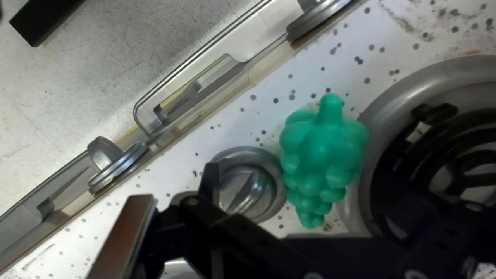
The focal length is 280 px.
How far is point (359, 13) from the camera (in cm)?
13.4
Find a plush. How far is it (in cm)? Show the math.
Position in the image: (321, 155)
Opposite edges: (282, 130), (349, 184)
Span in the image = √((349 - 282)² + (184 - 130)²) = 86 px
Real span ≈ 4.1 cm
Depth = focal length · real span / span in the image = 280 · 4.1 / 86 = 13.3 cm
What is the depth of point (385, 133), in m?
0.143
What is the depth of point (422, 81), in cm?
13.6
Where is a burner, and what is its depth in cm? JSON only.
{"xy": [461, 162], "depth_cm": 14.2}
